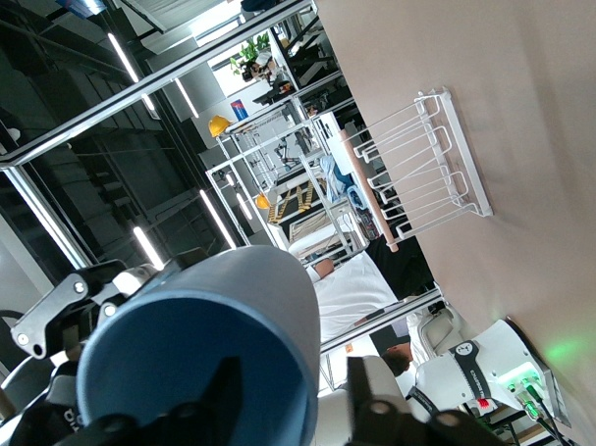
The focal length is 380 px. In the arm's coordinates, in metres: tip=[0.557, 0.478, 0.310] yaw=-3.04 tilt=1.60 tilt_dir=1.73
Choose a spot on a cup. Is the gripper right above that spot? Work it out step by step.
Cup: at (245, 294)
Where the gripper would land: right of the image
Gap right in the image ≈ -0.046 m
Gap up in the image ≈ 0.022 m
Image right, in the arm's axes = (cos(yaw), sin(yaw)) = (cos(-3.04), sin(-3.04)) = (-0.995, -0.101)
Image up, in the arm's axes = (-sin(yaw), cos(yaw)) = (0.101, -0.995)
Move = gap right × image right + gap up × image up = -0.046 × (-0.995, -0.101) + 0.022 × (0.101, -0.995) = (0.048, -0.017) m
New position = tip + move = (0.557, 0.478) + (0.048, -0.017) = (0.605, 0.461) m
Distance to move = √(0.048² + (-0.017)²) = 0.051 m
Lined up (within 0.02 m)? 0.051 ≥ 0.02, so no
